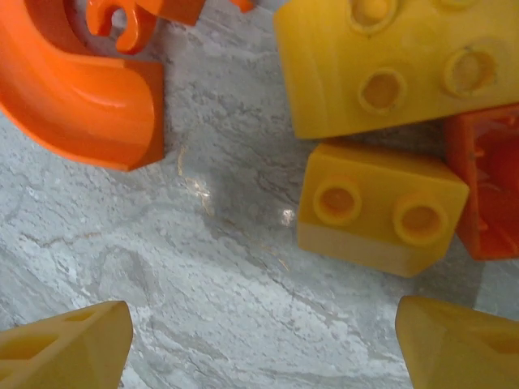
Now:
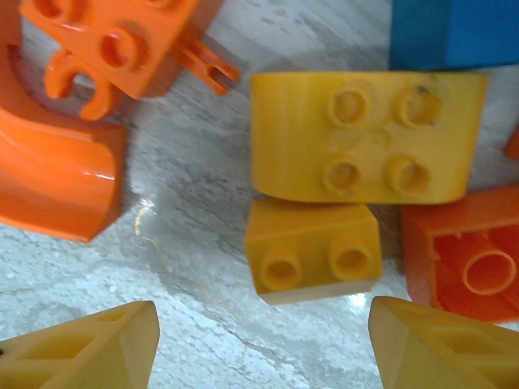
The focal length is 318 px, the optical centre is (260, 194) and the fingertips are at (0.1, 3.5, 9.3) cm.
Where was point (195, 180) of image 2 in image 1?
[229, 112]
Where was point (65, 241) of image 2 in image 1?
[120, 185]
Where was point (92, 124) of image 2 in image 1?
[128, 57]
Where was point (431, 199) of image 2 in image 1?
[503, 93]
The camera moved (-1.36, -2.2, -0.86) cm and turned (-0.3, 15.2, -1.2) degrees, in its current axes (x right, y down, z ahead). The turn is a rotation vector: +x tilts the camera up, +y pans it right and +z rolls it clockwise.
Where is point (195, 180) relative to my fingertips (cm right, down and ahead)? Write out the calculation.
Same point in image 1: (229, 112)
Lens distortion: small
Corrected for the turn = (229, 112) rotated by (0.3, -15.2, 1.2) degrees = (141, 103)
Shift in y = 103 − 180 = -77 px
Pixels from centre = 103 − 194 = -91 px
Depth = (focal length × move down − pixels from centre × move ahead) / shift = (318 × (-2.2) − (-91) × (-0.86)) / (-77) = (-699.6 − 78.26) / (-77) = -777.86 / (-77) = 10.1 cm
Right of the camera = (x − centre x) × depth / focal length = (195 − 260) × 10.1 / 318 = -2.1 cm
Down from the camera = (y − centre y) × depth / focal length = (180 − 194) × 10.1 / 318 = -0.4 cm
Offset = (right, down, depth) − fingertips = (-2.1, -0.4, 10.1) − (0.1, 3.5, 9.3) = (-2.2, -3.9, 0.8) cm
Would the fingertips close on that exact spot? no
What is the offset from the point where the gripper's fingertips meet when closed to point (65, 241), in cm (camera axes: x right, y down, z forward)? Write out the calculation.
Same point in image 1: (120, 185)
Lens distortion: small
Corrected for the turn = (120, 185) rotated by (0.3, -15.2, 1.2) degrees = (3, 177)
Shift in y = 177 − 241 = -64 px
Pixels from centre = 177 − 194 = -17 px
Depth = (focal length × move down − pixels from centre × move ahead) / shift = (318 × (-2.2) − (-17) × (-0.86)) / (-64) = (-699.6 − 14.62) / (-64) = -714.22 / (-64) = 11.2 cm
Right of the camera = (x − centre x) × depth / focal length = (65 − 260) × 11.2 / 318 = -6.9 cm
Down from the camera = (y − centre y) × depth / focal length = (241 − 194) × 11.2 / 318 = 1.7 cm
Offset = (right, down, depth) − fingertips = (-6.9, 1.7, 11.2) − (0.1, 3.5, 9.3) = (-7.0, -1.8, 1.9) cm
Would the fingertips close on that exact spot? no
